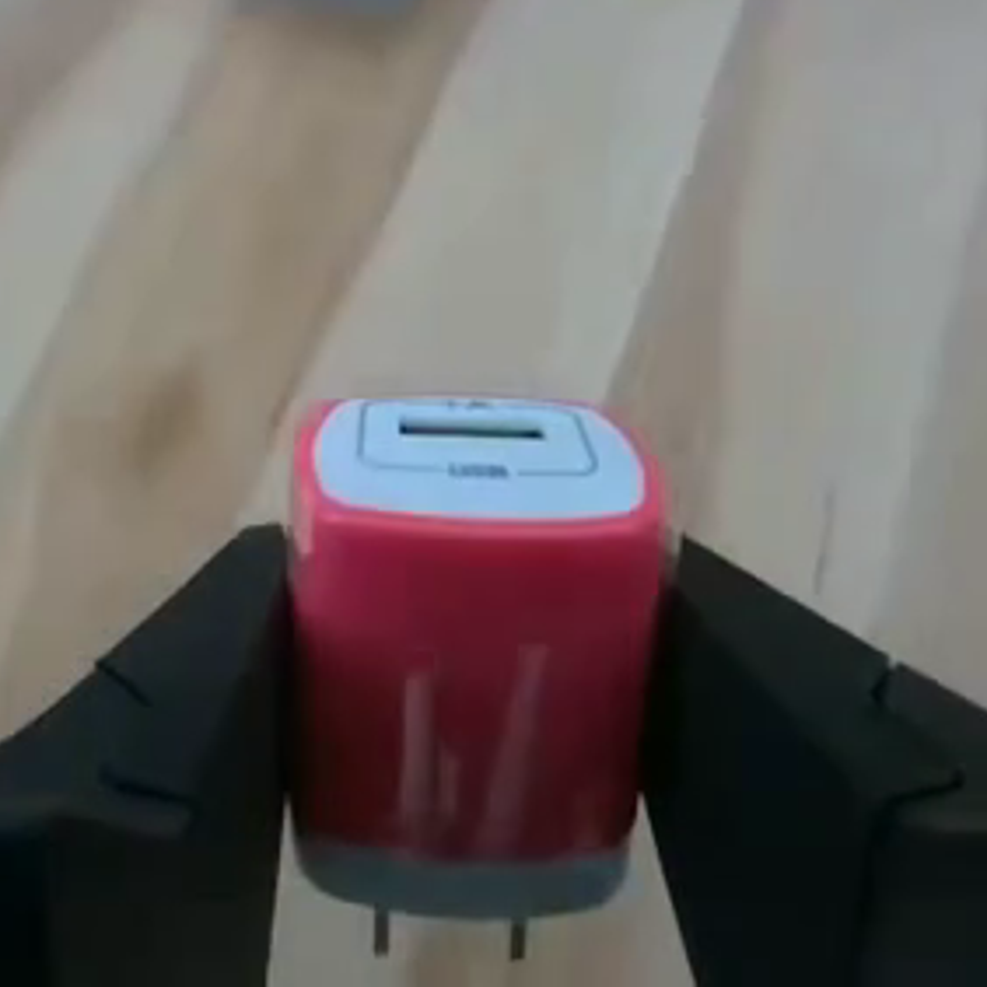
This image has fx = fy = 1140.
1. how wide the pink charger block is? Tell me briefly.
About 27 mm across.
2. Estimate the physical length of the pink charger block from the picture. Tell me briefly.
About 42 mm.
